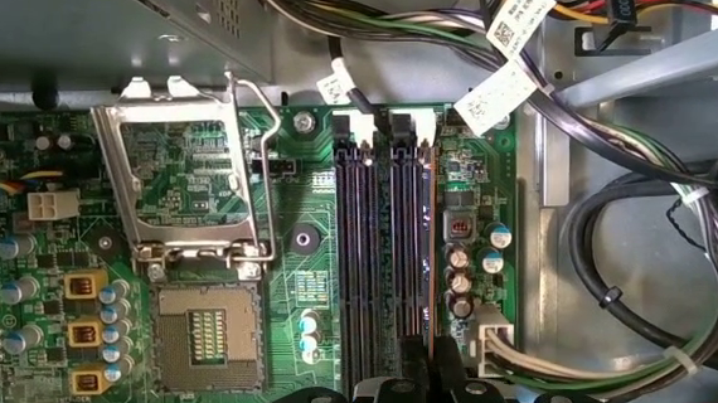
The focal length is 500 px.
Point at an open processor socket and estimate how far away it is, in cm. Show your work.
Pixel: (205, 333)
Endpoints: (158, 338), (261, 336)
Apparent span = sqrt((261 - 158)^2 + (338 - 336)^2) = 103 px
True span: about 3.9 cm
Depth = focal length * true span / apparent span = 500 * 3.9 / 103 = 18.9 cm
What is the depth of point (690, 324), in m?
0.204
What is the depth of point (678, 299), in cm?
20.5
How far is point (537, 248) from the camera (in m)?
0.200
